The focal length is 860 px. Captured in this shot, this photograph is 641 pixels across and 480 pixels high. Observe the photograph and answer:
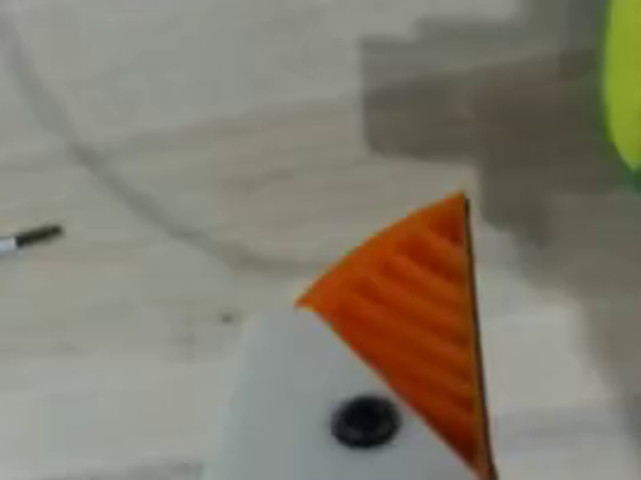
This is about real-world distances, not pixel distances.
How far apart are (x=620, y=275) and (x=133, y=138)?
0.178 meters

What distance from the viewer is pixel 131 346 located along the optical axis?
0.347 meters

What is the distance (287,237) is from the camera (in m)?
0.317

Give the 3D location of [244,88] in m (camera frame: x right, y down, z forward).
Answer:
(-0.025, -0.052, 0.303)

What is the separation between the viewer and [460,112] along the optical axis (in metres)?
0.288

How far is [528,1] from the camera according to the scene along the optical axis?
0.271 m

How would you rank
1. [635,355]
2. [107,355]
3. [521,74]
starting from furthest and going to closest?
1. [107,355]
2. [635,355]
3. [521,74]

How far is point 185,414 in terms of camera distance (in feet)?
1.158

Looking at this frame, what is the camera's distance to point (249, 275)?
32.6 centimetres

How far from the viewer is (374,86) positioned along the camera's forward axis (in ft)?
0.957

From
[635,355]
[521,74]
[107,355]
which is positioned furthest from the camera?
[107,355]

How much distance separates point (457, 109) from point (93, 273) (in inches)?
5.89

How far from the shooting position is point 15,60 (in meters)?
0.319

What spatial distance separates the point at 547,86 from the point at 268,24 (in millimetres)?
95

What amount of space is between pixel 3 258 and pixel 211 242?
80mm

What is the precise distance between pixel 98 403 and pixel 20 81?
12.6cm

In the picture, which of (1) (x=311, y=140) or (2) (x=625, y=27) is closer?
(2) (x=625, y=27)

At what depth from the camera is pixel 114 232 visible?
0.332 m

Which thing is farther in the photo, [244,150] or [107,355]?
[107,355]

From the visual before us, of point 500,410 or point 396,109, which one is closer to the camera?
point 396,109

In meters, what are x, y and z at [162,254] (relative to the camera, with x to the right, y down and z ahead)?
(-0.056, 0.005, 0.331)

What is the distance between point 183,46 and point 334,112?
0.055m

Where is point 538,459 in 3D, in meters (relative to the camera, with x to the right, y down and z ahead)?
(0.084, 0.085, 0.324)
